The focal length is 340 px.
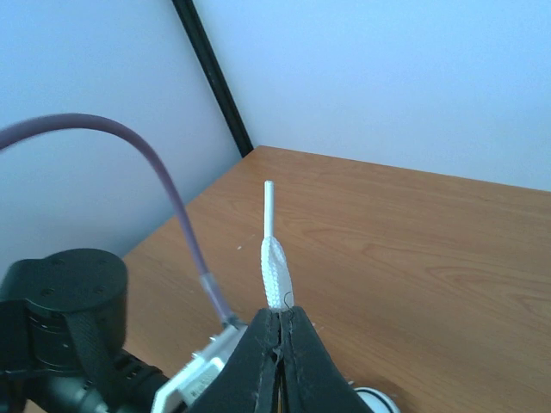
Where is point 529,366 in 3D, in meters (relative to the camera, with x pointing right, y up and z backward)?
(0.244, -0.155, -0.322)

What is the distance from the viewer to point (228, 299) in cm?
50.1

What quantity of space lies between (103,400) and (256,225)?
0.416 metres

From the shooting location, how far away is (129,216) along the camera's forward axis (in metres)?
0.716

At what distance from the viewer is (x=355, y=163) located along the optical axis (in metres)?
0.670

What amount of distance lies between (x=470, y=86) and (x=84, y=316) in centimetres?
50.0

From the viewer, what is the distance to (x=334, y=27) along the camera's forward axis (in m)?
0.516

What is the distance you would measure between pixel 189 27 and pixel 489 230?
2.200 feet

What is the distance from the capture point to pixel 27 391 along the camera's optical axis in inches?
8.83

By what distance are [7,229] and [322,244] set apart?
0.531 meters

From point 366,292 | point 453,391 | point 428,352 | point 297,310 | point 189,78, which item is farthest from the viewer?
point 189,78

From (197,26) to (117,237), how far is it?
18.82 inches

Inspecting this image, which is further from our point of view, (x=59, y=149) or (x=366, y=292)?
(x=59, y=149)

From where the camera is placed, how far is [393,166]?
2.050 feet

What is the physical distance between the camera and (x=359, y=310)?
422 mm

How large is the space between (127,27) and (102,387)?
0.643 meters

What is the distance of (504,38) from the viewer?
388 millimetres

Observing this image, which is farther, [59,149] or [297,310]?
[59,149]

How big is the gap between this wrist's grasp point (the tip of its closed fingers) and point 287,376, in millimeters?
38

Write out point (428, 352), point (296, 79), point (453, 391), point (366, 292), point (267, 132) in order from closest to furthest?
point (453, 391) → point (428, 352) → point (366, 292) → point (296, 79) → point (267, 132)

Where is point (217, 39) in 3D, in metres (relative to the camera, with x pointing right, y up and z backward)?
(-0.124, 0.351, -0.706)

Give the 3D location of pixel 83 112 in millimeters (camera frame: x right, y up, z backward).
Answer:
(-352, 171, -612)

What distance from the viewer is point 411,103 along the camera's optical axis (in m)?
0.518

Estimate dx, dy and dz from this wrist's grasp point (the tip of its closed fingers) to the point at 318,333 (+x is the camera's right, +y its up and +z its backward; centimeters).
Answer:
(5.2, -12.4, -32.0)

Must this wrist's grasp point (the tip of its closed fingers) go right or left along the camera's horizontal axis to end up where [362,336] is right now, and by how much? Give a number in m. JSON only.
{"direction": "right", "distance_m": 0.100}

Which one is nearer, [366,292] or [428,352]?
[428,352]

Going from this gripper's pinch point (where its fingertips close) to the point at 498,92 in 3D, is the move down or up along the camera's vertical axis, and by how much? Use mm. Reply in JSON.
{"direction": "up", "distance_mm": 180}
